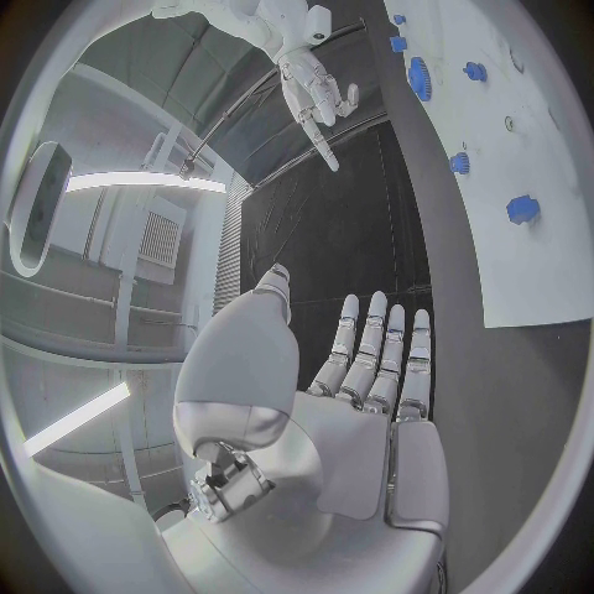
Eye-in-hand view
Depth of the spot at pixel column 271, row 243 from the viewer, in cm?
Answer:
118.2 cm
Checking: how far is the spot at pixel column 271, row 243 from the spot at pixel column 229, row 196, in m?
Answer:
1.068 m
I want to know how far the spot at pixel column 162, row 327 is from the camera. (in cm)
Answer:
189.9 cm
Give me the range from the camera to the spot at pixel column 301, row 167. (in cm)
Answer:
104.5 cm
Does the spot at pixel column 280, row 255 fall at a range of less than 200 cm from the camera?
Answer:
yes
